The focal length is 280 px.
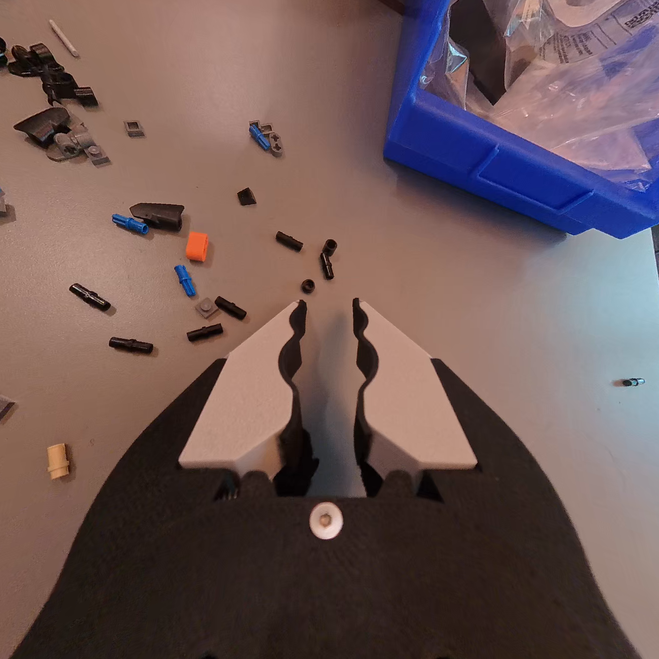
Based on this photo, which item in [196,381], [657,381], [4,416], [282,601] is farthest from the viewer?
[657,381]

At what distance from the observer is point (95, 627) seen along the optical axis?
3.8 cm

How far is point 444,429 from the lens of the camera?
7.0 centimetres

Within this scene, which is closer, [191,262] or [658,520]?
[191,262]

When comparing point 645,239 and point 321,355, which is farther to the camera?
point 645,239

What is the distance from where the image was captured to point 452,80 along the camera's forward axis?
16.8cm

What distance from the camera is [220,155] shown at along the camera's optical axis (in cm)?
16.9

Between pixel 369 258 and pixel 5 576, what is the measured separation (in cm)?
20.9

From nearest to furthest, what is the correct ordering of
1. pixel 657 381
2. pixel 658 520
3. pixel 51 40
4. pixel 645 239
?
pixel 51 40
pixel 658 520
pixel 657 381
pixel 645 239

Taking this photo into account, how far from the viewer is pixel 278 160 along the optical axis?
18.0 centimetres

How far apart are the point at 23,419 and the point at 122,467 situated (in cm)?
9.1

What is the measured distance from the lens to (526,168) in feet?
0.576

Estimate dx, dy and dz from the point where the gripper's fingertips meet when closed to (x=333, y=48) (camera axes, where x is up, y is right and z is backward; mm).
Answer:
(214, 3, -73)

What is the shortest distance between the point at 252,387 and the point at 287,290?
3.33 inches

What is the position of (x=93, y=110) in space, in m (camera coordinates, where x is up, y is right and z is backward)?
(0.122, -0.131, -0.154)

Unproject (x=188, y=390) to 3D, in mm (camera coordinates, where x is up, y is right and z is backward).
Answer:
(-18, -41, -81)

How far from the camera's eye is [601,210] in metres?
0.193

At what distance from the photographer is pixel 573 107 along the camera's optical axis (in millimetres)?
196

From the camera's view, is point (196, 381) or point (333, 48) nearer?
point (196, 381)

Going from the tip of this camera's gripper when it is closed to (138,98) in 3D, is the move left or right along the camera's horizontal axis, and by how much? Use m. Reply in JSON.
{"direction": "left", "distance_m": 0.114}

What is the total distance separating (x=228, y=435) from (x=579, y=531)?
0.722 ft

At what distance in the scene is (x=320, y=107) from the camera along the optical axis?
20.3 cm

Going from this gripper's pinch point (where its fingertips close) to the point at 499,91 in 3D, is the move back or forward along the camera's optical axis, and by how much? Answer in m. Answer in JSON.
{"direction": "forward", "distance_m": 0.054}

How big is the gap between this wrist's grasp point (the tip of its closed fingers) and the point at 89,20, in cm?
22.8

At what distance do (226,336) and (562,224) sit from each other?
273 millimetres

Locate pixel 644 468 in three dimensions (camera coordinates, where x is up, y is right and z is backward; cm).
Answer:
(-9.7, 21.9, -19.2)

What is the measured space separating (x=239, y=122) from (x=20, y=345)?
6.72 inches
